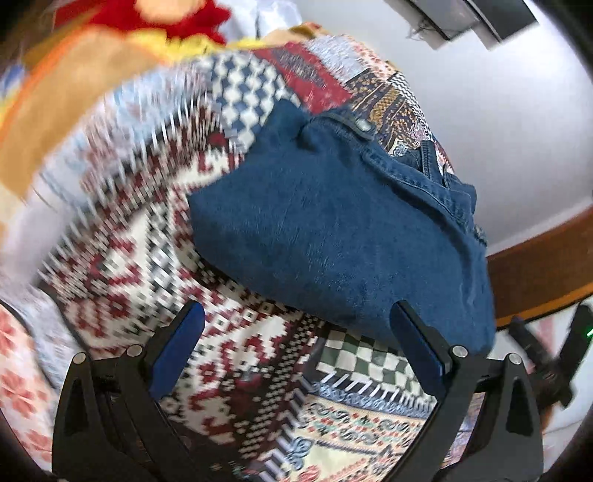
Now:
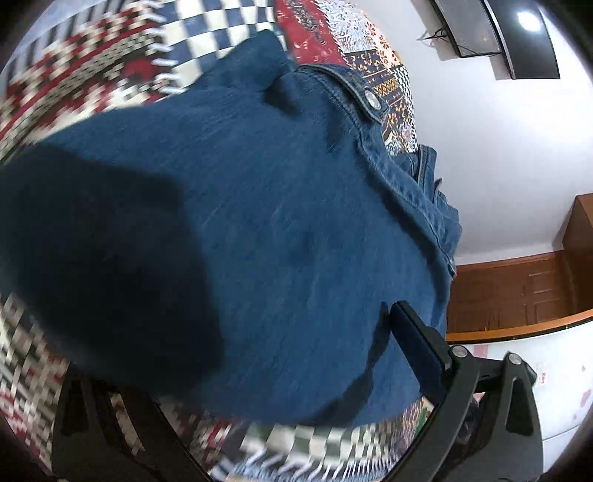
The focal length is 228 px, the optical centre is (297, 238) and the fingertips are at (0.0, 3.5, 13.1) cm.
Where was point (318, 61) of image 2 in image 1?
[324, 103]
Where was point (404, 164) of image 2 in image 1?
[409, 160]
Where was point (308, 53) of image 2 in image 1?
[315, 100]
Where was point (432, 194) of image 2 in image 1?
[441, 177]
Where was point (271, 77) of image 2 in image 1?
[296, 130]
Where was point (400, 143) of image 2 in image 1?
[406, 144]
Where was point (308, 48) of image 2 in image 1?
[314, 96]
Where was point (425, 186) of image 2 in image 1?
[431, 172]
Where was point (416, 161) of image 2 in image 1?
[418, 155]
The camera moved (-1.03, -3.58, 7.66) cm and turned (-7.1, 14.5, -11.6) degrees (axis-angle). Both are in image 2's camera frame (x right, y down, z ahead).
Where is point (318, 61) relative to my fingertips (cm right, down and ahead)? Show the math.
Same point in image 1: (324, 103)
Lens distortion: too large to triangulate
Depth by eye ~ 16.6 cm
Right of the camera ~ 2.0 cm
Down from the camera ~ -16.6 cm
From the fingertips = (right, down, depth) - fingertips = (2.0, -16.6, 16.6) - (0.0, 3.5, 13.1) = (2.0, -20.1, 3.5) cm
If I closed now, would that point be between the fingertips? no
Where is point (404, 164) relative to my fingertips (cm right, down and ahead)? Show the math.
Same point in image 1: (409, 160)
Lens distortion: too large to triangulate
Depth by eye ~ 22.0 cm
Right of the camera ~ 11.7 cm
Down from the camera ~ -8.0 cm
From the fingertips = (right, down, depth) - fingertips = (11.7, -8.0, 22.0) - (0.0, 3.5, 13.1) = (11.7, -11.5, 8.9) cm
If I closed now, would that point be between the fingertips? no
